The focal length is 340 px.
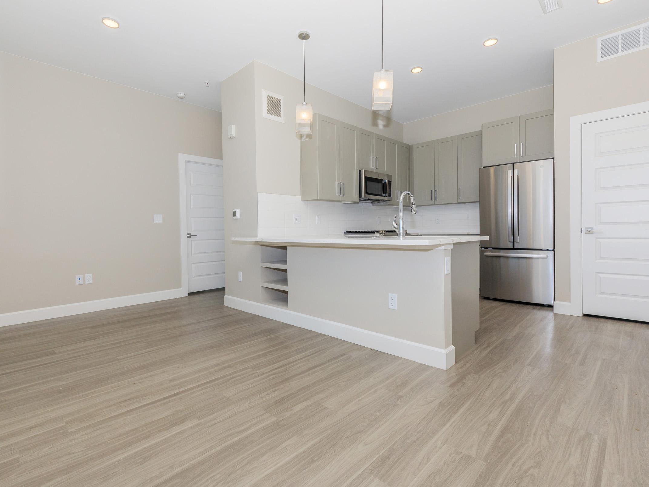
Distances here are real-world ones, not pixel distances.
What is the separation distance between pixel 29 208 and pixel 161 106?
6.91 feet

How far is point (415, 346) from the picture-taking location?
96.4 inches

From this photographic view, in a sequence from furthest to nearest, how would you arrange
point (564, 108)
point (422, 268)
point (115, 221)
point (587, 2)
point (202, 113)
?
point (202, 113) > point (115, 221) > point (564, 108) > point (587, 2) > point (422, 268)

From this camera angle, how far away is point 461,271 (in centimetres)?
259

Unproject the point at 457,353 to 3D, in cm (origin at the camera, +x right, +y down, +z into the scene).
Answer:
(99, 82, 251)

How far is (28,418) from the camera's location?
1804 millimetres

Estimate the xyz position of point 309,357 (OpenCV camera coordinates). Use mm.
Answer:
(-111, 870, 2586)

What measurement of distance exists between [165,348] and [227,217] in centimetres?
189

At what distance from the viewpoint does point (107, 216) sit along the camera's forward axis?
4.35 m

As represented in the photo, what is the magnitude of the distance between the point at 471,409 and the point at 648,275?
280 centimetres

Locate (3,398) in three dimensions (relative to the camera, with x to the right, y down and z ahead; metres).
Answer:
(-1.90, 0.92, 2.02)

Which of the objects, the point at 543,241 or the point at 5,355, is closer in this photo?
the point at 5,355

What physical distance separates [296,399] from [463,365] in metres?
1.21

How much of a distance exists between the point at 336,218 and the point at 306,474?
391 centimetres

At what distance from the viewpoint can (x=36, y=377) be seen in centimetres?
232

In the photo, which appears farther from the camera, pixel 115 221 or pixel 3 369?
pixel 115 221

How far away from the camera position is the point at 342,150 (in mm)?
4601

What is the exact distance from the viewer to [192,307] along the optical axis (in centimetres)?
437

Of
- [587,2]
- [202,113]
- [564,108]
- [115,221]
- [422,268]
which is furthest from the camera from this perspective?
[202,113]

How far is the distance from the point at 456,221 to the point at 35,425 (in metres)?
5.52

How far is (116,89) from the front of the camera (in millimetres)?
4400

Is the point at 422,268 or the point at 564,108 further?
the point at 564,108

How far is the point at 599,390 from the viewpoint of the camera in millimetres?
1980
